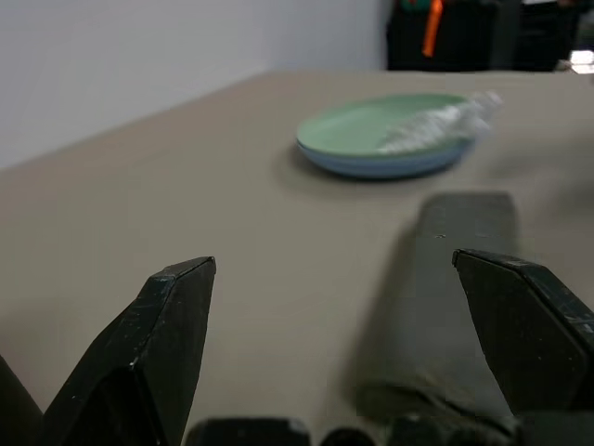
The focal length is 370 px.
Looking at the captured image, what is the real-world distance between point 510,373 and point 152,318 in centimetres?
7.5

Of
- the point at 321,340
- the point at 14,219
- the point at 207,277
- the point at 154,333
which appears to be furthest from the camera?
the point at 14,219

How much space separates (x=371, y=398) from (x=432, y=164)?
23.2cm

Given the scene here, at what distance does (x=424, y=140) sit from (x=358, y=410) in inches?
10.22

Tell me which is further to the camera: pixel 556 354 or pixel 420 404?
pixel 420 404

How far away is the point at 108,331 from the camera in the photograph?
0.209ft

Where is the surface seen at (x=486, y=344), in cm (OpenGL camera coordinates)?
(4.6, -2.9, -8.7)

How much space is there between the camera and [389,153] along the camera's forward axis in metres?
0.322

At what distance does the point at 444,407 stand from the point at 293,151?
1.040ft

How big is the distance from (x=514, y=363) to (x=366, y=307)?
0.126 metres

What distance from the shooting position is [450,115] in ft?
1.159

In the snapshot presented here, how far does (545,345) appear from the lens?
0.222 feet

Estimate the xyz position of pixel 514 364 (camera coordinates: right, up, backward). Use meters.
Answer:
(0.046, -0.029, -0.076)

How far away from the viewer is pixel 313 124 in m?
0.435

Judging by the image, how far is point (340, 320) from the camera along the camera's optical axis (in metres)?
0.196

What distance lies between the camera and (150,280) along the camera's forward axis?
0.077m

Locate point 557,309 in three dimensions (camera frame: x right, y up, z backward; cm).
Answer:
(4.8, -1.5, -6.6)

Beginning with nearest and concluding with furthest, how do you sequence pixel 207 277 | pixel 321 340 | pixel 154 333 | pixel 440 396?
pixel 154 333 → pixel 207 277 → pixel 440 396 → pixel 321 340

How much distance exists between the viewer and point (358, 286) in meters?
0.215

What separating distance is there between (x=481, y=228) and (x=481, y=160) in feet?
0.490

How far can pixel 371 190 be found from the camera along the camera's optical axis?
311 millimetres

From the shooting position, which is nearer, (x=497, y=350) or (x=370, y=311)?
(x=497, y=350)

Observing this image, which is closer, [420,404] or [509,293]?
[509,293]
